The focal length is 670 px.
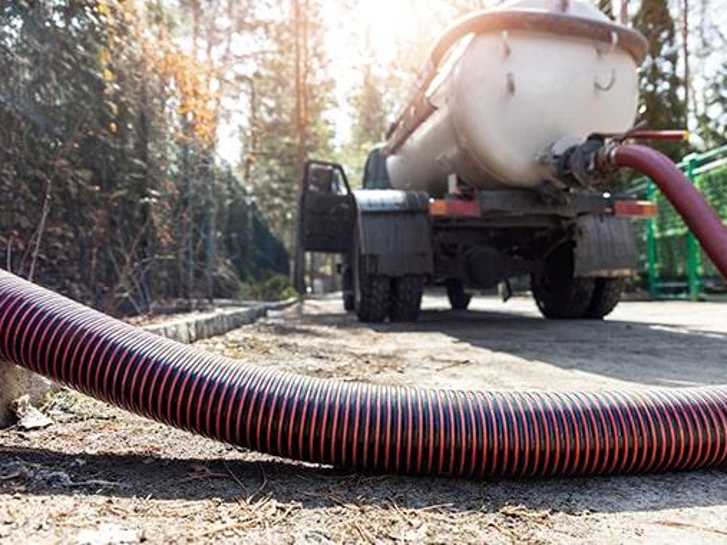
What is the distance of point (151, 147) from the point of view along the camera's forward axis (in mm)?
5352

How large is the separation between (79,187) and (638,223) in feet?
31.3

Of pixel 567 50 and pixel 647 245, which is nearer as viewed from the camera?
pixel 567 50

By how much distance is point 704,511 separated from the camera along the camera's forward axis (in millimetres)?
1468

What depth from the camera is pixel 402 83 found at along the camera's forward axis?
19.2 metres

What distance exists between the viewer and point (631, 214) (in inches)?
202

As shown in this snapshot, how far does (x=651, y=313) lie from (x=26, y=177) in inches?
250

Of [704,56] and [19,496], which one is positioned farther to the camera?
[704,56]

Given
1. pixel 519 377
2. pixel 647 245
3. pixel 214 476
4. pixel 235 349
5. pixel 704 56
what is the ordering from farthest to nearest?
pixel 704 56, pixel 647 245, pixel 235 349, pixel 519 377, pixel 214 476

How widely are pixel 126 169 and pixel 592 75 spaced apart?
343 centimetres

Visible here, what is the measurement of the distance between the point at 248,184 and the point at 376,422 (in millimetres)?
13417

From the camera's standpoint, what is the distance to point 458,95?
4631 mm

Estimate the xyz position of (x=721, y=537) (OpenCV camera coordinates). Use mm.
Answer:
(718, 530, 1320)

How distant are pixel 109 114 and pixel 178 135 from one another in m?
1.20

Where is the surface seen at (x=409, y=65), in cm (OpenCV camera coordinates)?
(124, -558, 1806)

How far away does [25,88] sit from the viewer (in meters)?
3.82

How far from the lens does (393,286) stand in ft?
19.1

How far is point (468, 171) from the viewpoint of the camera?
511cm

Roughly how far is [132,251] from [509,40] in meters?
2.98

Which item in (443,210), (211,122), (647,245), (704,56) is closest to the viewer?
(443,210)

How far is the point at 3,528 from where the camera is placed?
1.31 metres

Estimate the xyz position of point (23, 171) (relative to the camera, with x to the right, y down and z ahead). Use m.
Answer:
(-1.90, -0.57, 3.84)

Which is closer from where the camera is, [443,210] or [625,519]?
[625,519]
